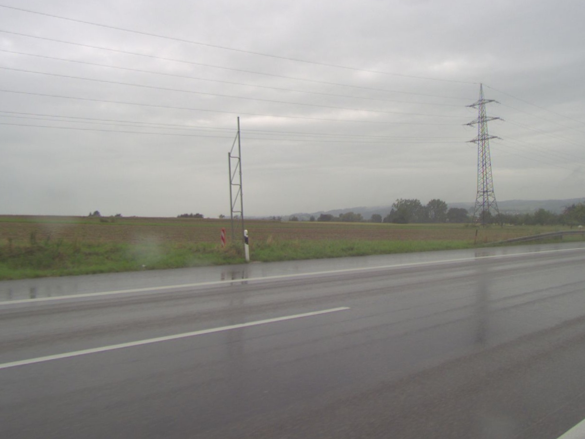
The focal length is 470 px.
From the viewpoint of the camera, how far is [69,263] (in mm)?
14543

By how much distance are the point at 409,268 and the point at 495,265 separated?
330 cm

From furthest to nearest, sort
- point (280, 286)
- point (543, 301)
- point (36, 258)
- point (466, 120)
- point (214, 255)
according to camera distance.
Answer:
1. point (214, 255)
2. point (36, 258)
3. point (280, 286)
4. point (543, 301)
5. point (466, 120)

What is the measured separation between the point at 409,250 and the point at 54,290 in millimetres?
16002

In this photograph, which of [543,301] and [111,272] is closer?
[543,301]

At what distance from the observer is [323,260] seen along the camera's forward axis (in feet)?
55.9

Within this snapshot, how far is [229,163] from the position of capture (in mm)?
17600

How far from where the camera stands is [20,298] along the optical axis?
331 inches

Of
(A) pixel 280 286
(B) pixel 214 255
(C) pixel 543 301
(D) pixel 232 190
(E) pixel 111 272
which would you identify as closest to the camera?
(C) pixel 543 301

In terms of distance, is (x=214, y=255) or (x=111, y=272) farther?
(x=214, y=255)

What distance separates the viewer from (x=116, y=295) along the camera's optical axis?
8943 mm

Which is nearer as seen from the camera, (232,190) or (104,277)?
(104,277)

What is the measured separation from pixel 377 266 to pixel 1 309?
33.6 feet

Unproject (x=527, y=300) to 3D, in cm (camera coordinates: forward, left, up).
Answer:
(874, -433, -143)

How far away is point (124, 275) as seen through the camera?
1228 cm

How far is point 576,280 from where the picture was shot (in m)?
11.4

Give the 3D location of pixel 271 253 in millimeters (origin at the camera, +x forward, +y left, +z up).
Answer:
(17205, 773, -1198)

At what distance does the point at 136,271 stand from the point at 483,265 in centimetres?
1048

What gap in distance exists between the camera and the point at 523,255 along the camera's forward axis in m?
19.1

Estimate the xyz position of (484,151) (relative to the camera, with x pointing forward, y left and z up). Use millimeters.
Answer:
(2209, -895, 305)

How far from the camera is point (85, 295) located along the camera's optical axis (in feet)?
29.5

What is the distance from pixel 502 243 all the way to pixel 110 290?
23.9 m

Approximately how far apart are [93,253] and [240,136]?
6.65 metres
